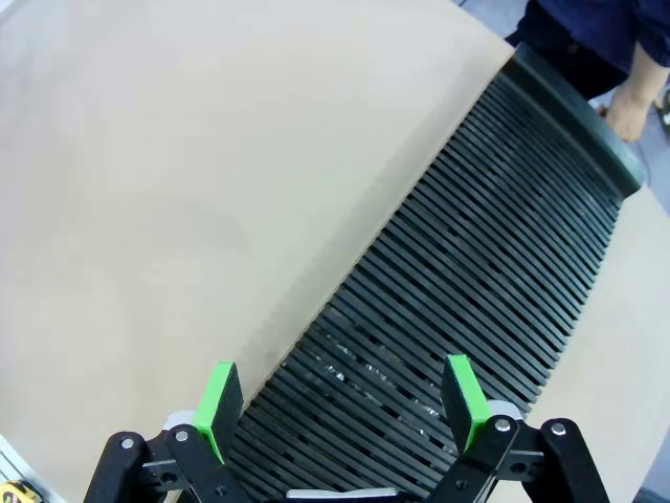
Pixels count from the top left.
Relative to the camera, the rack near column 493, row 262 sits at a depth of 26 cm.
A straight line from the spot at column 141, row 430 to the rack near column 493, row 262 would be 28 cm long.
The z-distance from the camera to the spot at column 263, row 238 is 26 cm.
